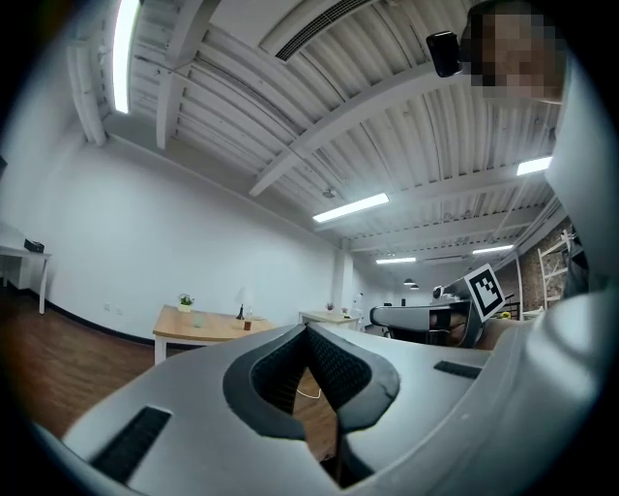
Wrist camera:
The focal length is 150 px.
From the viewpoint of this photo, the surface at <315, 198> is 2.77 meters away.
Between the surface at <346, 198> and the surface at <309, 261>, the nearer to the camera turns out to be the surface at <346, 198>.
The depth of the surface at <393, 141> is 1.42 meters.
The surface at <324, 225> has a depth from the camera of 3.29 meters.
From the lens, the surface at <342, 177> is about 2.17 meters away.
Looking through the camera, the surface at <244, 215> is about 2.41 meters away.
